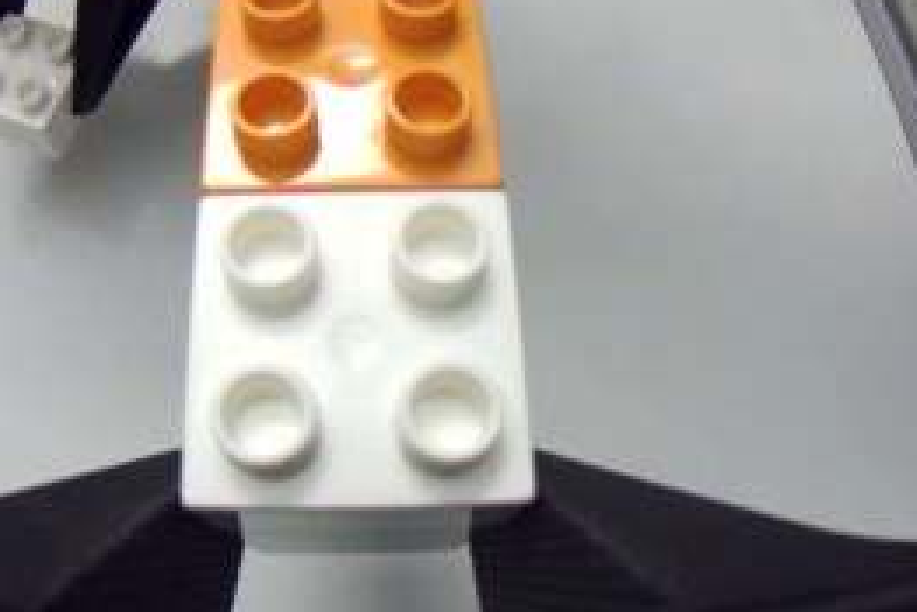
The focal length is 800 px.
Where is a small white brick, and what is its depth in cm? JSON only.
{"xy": [355, 340], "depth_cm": 7.2}
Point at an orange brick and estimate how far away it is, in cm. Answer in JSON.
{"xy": [355, 110], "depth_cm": 8.5}
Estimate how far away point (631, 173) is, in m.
0.237
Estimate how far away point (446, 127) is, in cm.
7.8
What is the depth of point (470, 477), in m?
0.066
